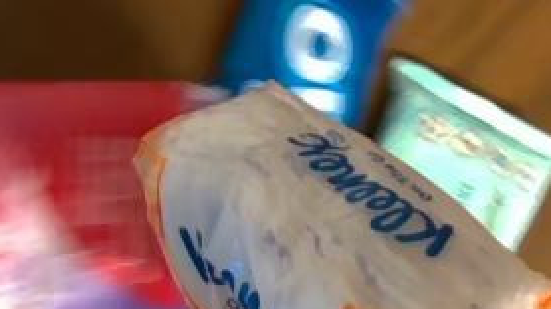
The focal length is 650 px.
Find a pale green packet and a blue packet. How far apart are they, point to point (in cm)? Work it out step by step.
Pale green packet: at (478, 151), depth ≈ 26.8 cm
Blue packet: at (324, 2), depth ≈ 25.1 cm
Difference in the image plane ≈ 8.5 cm
Depth difference = 26.8 − 25.1 = 1.7 cm
Straight-line distance = √(difference in the image plane² + depth difference²) = √(8.5² + 1.7²) = 8.7 cm
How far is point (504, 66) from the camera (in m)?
0.311
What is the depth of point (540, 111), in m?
0.318
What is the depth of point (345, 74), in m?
0.251
